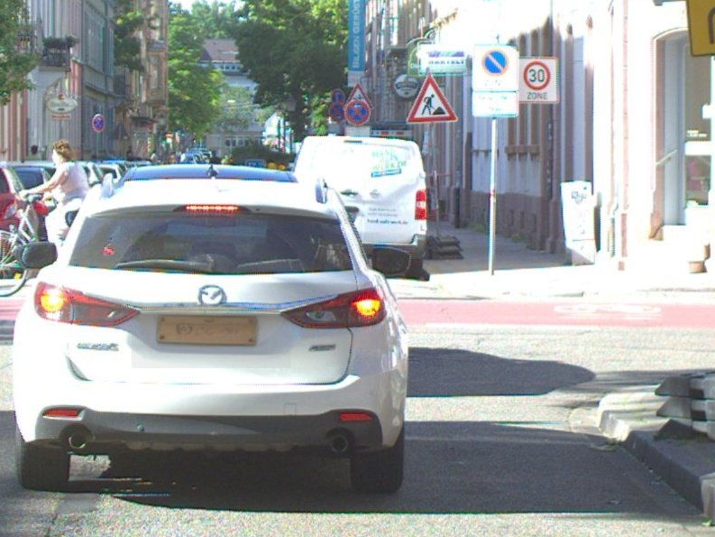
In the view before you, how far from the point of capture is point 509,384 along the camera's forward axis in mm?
21172

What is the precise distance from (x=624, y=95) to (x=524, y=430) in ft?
82.4

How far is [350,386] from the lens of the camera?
44.9 ft

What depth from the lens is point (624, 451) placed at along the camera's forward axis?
17.0m

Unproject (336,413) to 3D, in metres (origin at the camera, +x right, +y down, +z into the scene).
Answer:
(-0.09, 0.63, 13.56)

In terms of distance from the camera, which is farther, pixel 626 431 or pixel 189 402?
pixel 626 431

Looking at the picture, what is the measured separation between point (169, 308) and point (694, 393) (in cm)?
712

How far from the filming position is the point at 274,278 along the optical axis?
13.7 meters

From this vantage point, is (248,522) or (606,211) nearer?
(248,522)

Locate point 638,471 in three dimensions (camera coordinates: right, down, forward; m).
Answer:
(1.46, 1.05, 16.07)

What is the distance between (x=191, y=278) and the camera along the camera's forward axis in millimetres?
13693

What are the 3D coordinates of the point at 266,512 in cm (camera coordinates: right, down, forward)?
(-41, 109, 1389)

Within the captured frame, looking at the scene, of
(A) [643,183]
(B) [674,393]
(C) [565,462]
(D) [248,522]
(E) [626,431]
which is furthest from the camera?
(A) [643,183]

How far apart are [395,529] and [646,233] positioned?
2657cm

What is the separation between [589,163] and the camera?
1881 inches

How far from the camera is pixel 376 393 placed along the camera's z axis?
1365 centimetres

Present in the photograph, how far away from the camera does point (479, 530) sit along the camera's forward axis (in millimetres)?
13331

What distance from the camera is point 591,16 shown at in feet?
157

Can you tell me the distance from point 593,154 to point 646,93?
25.7ft

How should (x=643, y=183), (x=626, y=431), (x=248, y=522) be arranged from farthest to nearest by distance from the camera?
(x=643, y=183) > (x=626, y=431) > (x=248, y=522)

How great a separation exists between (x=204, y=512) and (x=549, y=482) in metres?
2.33

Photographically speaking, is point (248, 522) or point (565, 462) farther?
point (565, 462)

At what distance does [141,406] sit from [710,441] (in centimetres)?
384
